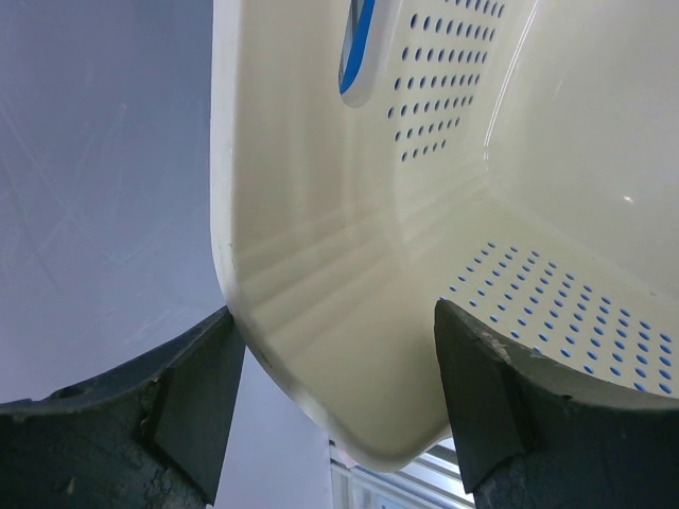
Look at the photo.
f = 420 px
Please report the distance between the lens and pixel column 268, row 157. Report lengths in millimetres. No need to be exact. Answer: 118 millimeters
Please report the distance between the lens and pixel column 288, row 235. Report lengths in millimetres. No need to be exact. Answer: 138 millimeters
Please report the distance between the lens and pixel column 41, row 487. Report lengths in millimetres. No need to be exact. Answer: 52 millimeters
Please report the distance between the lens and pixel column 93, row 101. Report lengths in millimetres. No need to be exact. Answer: 173 millimeters
